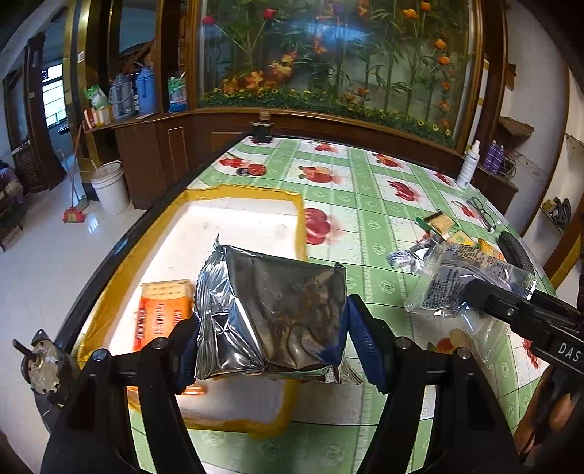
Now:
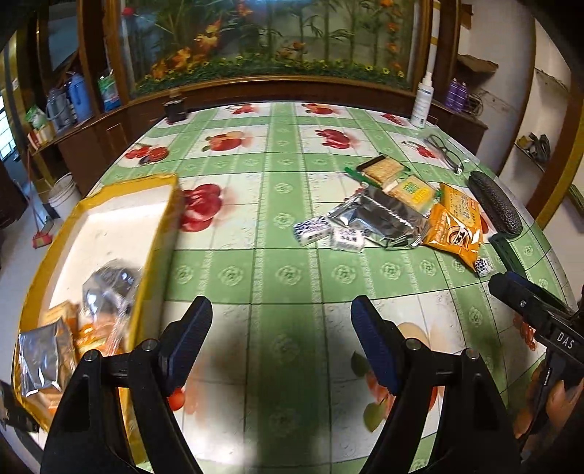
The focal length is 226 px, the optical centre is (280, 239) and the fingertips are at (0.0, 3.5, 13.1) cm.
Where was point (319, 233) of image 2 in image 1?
[405, 261]
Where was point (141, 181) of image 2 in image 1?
[263, 191]
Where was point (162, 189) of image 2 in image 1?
[285, 203]
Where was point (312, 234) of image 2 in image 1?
[401, 261]
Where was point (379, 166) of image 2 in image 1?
[438, 220]
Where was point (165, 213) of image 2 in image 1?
[300, 225]
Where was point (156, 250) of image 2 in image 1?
[304, 253]
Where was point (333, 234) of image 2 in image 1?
[414, 264]
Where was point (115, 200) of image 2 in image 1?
[229, 200]
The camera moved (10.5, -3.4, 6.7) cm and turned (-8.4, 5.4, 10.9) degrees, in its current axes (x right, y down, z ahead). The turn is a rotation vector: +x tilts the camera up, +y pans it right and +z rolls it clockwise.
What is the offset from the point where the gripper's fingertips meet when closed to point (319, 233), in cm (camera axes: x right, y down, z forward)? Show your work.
In image 1: (405, 261)
Lens distortion: too large to triangulate
Depth ~ 21.9 cm
Right of the camera = (x - centre x) * depth / focal length = (319 - 280) * 21.9 / 226 = 3.8 cm
Down from the camera = (y - centre y) * depth / focal length = (233 - 239) * 21.9 / 226 = -0.6 cm
Offset = (right, down, depth) - fingertips = (3.8, -0.6, 21.9) - (0.0, 3.5, 13.1) = (3.8, -4.1, 8.8) cm
Would the fingertips close on that exact spot? no
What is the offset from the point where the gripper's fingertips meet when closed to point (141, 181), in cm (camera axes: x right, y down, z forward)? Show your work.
In image 1: (263, 191)
Lens distortion: too large to triangulate
Depth ~ 23.4 cm
Right of the camera ~ -17.2 cm
Down from the camera ~ -7.1 cm
Offset = (right, down, depth) - fingertips = (-17.2, -7.1, 23.4) - (0.0, 3.5, 13.1) = (-17.2, -10.6, 10.3) cm
Would the fingertips close on that exact spot? no
